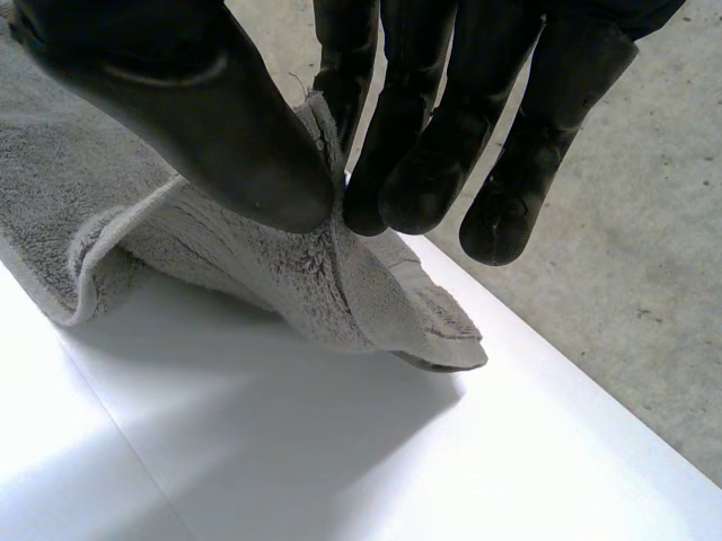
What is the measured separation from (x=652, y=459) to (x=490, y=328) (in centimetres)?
21.3

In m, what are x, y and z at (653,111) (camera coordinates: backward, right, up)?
(-0.522, 0.352, 0.185)

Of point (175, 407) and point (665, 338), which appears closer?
point (175, 407)

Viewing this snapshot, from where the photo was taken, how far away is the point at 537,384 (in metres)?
0.448

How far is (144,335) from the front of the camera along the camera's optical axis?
21.6 centimetres

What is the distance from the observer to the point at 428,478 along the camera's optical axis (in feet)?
0.814

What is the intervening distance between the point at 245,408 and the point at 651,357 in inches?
21.13

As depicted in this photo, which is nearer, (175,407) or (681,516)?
(175,407)

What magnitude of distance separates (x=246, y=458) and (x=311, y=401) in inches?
2.26

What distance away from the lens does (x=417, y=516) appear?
0.725 feet

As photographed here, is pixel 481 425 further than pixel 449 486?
Yes

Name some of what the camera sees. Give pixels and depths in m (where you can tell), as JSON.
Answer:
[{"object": "table", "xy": [282, 450], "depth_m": 0.206}, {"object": "towel", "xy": [225, 260]}]

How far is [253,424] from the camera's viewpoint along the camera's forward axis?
0.208 meters

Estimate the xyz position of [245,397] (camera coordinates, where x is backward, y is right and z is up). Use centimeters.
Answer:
(-21.8, -5.5, -6.4)

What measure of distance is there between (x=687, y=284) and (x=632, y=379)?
0.440 ft

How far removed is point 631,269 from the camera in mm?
548

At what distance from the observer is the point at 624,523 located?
12.82 inches

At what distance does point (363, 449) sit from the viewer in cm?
23.7
